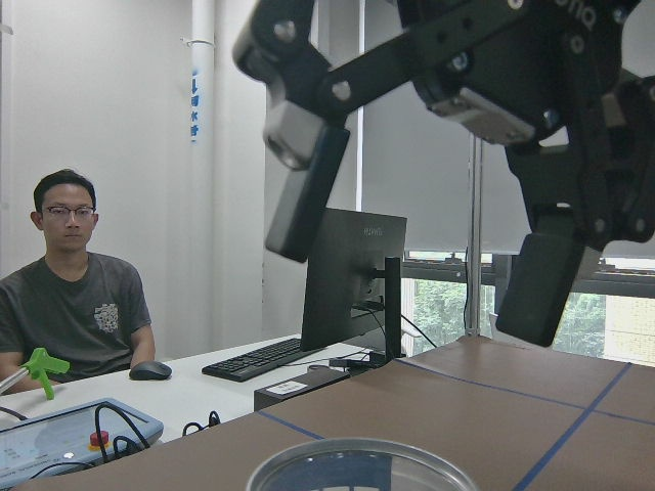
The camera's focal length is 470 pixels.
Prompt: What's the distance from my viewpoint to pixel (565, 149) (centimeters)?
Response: About 15.6 centimeters from the camera.

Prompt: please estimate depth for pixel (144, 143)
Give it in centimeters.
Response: Roughly 253.3 centimeters from the viewpoint.

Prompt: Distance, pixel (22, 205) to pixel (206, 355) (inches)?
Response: That's roughly 50.8 inches.

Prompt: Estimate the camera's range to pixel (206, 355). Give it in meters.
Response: 1.478 meters from the camera.

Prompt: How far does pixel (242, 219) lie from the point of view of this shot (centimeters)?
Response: Estimated at 245.7 centimeters.

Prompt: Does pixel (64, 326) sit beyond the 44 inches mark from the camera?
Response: yes

